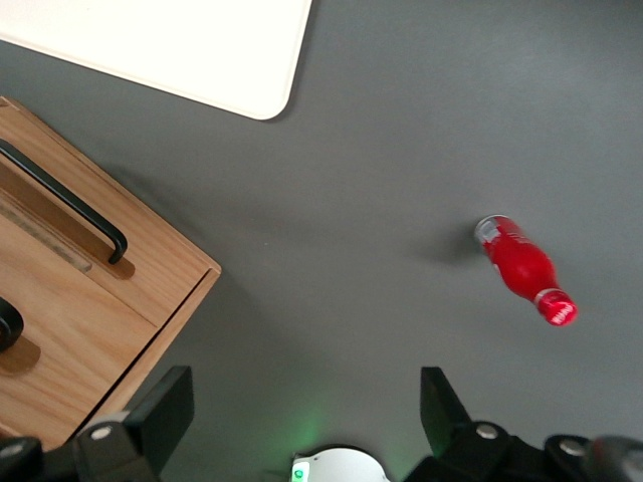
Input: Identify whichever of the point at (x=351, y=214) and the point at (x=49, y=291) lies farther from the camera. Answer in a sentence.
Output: Of the point at (x=351, y=214) and the point at (x=49, y=291), the one with the larger depth is the point at (x=351, y=214).
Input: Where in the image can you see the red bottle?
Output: (x=522, y=269)
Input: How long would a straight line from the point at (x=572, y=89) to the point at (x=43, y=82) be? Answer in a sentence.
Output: The point at (x=572, y=89) and the point at (x=43, y=82) sit about 0.63 m from each other.
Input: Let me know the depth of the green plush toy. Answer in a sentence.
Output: The camera can't see the green plush toy from here.
